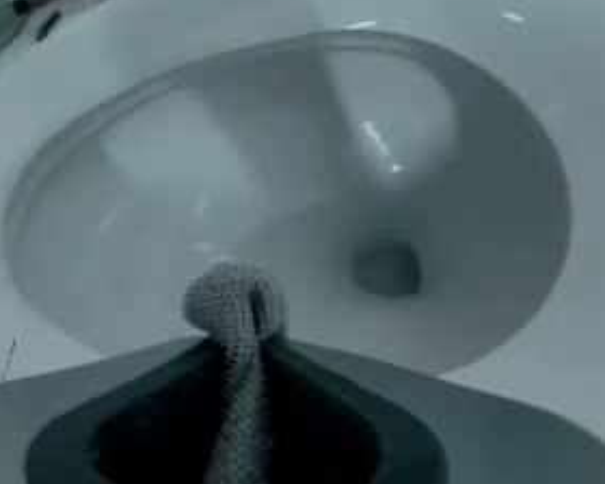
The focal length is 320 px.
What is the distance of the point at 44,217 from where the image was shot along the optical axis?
0.17 meters

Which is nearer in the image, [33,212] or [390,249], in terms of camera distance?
[33,212]

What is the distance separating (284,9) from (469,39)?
5.15 inches

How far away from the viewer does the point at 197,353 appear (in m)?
0.10

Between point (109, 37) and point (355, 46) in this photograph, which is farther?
point (355, 46)

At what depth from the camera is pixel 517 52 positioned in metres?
0.18

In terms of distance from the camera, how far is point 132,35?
177mm

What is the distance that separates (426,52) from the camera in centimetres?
20.1

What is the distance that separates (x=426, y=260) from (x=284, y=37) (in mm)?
275

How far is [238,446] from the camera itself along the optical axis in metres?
0.10

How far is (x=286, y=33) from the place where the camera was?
0.20m

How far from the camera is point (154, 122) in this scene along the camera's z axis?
0.739 feet

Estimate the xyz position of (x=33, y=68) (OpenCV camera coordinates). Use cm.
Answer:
(-18.6, -11.5, 15.9)

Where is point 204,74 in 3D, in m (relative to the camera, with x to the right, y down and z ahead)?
(-0.073, -0.126, 0.219)

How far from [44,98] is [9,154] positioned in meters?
0.05

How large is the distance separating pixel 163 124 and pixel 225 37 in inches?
3.38

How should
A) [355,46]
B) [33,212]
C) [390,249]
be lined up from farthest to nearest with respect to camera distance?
[390,249] → [355,46] → [33,212]

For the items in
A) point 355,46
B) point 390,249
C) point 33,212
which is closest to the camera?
point 33,212

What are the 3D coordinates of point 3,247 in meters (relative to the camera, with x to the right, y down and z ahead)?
(-0.155, 0.010, 0.132)

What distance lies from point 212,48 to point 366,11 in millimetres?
113

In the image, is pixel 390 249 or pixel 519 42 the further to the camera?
pixel 390 249

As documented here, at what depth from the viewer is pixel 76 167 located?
7.48 inches

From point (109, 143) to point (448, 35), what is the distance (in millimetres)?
254
